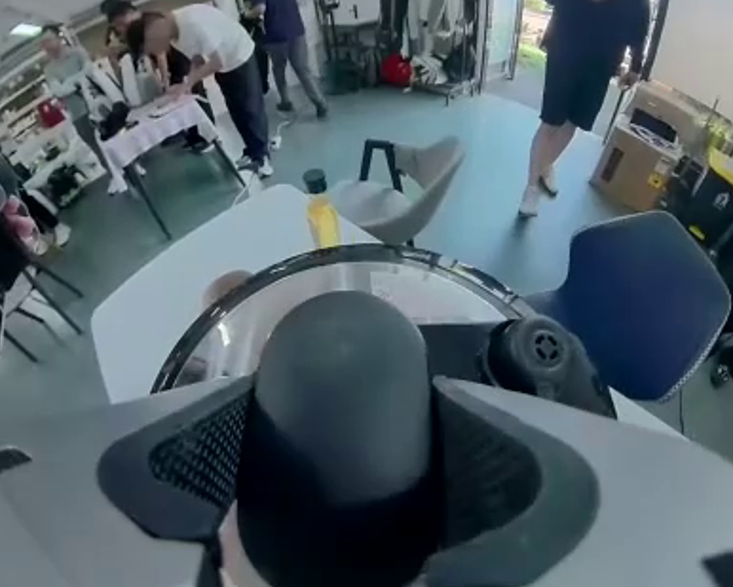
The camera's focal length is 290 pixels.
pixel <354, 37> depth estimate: 3.21 m
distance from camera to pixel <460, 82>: 2.86 m
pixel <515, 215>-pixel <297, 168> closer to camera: pixel <515, 215>
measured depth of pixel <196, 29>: 1.22 m
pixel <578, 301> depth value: 0.82 m
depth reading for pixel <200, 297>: 0.60 m
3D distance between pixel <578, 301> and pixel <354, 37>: 4.54 m
